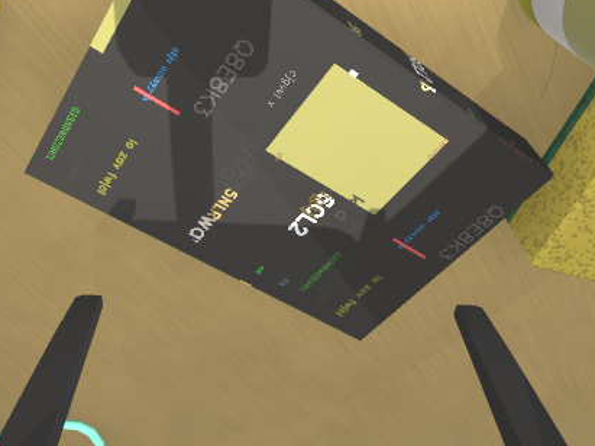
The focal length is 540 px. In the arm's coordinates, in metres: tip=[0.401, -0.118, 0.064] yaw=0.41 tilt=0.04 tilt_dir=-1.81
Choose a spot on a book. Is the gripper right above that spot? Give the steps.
Book: at (277, 132)
Spot straight below the gripper: (278, 140)
Gap right in the picture ≈ -0.001 m
Gap up in the picture ≈ 0.004 m
Picture right, in the arm's axes = (cos(yaw), sin(yaw)) = (cos(0.41), sin(0.41)) = (0.917, 0.399)
Picture up, in the arm's axes = (-sin(yaw), cos(yaw)) = (-0.399, 0.917)
Move = gap right × picture right + gap up × picture up = -0.001 × (0.917, 0.399) + 0.004 × (-0.399, 0.917) = (-0.003, 0.003) m
New position = tip + move = (0.401, -0.118) + (-0.003, 0.003) = (0.398, -0.115) m
Length of the move = √((-0.003)² + 0.003²) = 0.004 m
Lined up (within 0.02 m)? 0.004 < 0.02, so yes
